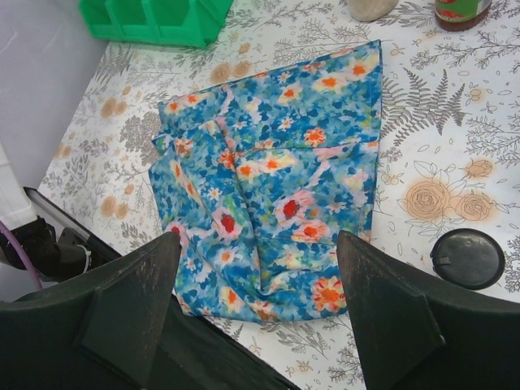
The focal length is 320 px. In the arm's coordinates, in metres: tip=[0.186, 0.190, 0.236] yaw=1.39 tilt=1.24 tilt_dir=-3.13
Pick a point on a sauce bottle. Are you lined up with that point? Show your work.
Sauce bottle: pixel (456, 15)
Going straight down, the gripper lands at: (361, 275)
Gap right in the image ≈ 0.129 m
Gap up in the image ≈ 0.261 m
Image right, in the arm's axes = (cos(yaw), sin(yaw)) = (cos(1.39), sin(1.39)) = (0.180, 0.984)
Image up, in the arm's axes = (-sin(yaw), cos(yaw)) = (-0.984, 0.180)
Move = gap right × image right + gap up × image up = 0.129 × (0.180, 0.984) + 0.261 × (-0.984, 0.180) = (-0.234, 0.174) m
New position = tip + move = (0.186, 0.190) + (-0.234, 0.174) = (-0.048, 0.364) m
Distance to move = √((-0.234)² + 0.174²) = 0.292 m
Lined up (within 0.02 m)? 0.292 ≥ 0.02, so no
